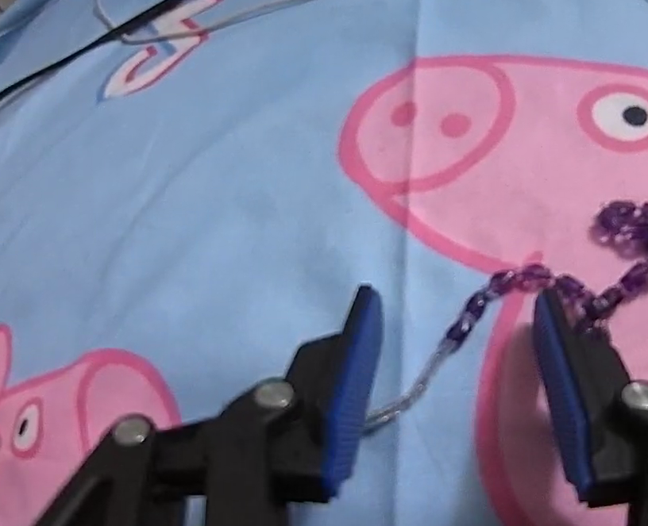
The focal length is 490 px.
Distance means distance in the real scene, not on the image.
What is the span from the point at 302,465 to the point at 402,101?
0.141 meters

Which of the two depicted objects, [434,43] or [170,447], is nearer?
[170,447]

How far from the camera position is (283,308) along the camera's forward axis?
0.147m

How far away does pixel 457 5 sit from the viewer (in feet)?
0.654

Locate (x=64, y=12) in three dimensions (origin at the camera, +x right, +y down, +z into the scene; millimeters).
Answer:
(-249, -203, 353)

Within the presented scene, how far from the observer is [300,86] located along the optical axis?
0.197 metres

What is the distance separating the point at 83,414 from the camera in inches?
5.87

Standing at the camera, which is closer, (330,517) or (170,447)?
(170,447)

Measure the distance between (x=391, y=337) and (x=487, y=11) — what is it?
156 millimetres

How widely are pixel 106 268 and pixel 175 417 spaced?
2.73 inches

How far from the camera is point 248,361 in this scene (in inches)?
5.55

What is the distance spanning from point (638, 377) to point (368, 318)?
70 mm

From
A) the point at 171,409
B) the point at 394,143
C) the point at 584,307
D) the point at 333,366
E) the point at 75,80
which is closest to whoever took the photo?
the point at 333,366

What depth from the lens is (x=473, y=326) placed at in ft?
0.412

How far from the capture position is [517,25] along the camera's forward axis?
0.593ft

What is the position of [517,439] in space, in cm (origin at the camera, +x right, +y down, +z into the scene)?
(4.4, 4.5, 10.8)

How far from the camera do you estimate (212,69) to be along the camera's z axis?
0.741ft

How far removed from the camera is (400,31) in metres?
0.199

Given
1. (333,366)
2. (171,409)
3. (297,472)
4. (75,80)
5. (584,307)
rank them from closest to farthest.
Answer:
(297,472) < (333,366) < (584,307) < (171,409) < (75,80)

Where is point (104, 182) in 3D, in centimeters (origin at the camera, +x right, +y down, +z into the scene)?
(-10.2, -3.2, 20.5)

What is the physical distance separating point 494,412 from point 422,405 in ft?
0.060

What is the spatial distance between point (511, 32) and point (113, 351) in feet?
0.657

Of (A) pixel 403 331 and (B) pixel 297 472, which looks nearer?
(B) pixel 297 472
